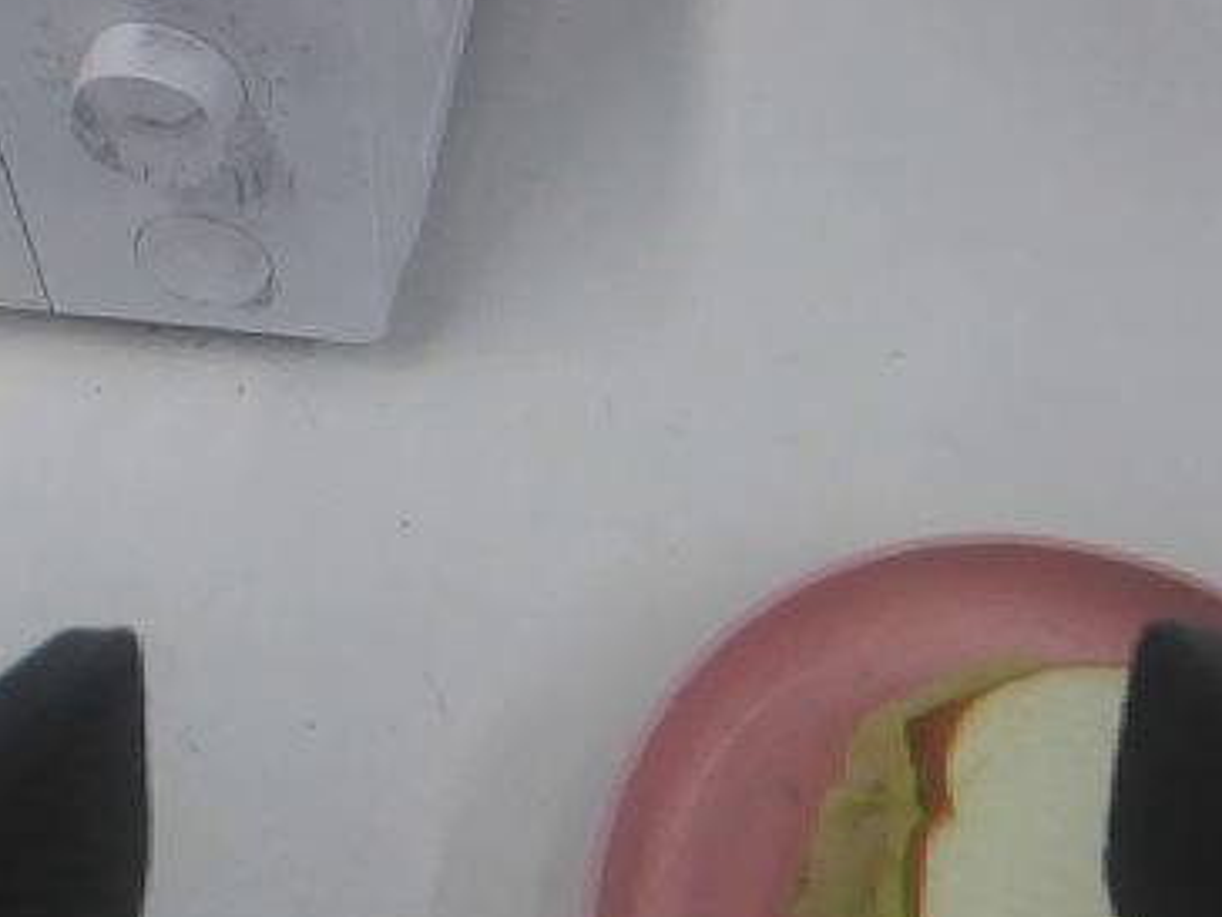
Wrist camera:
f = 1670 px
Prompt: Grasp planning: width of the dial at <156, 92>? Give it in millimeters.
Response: Approximately 35 millimetres.

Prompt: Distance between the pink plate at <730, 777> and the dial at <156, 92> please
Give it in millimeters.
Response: Approximately 209 millimetres.

